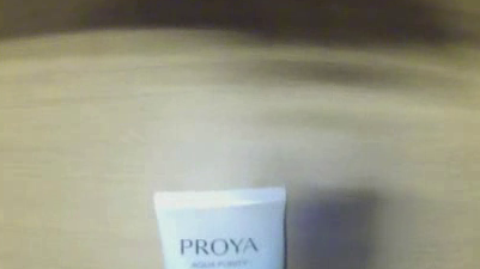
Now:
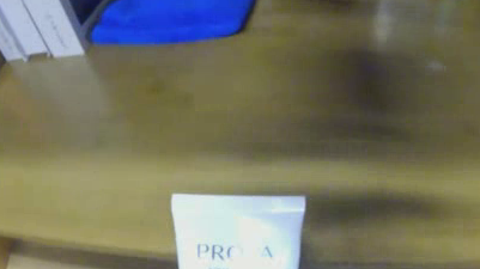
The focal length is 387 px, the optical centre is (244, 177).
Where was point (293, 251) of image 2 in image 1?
moved
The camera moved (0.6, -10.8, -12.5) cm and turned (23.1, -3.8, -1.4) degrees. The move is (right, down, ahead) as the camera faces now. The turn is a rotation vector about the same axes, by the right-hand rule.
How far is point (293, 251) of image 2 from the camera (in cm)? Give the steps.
In image 1: it moved, so can't triangulate
Depth ≈ 11.5 cm
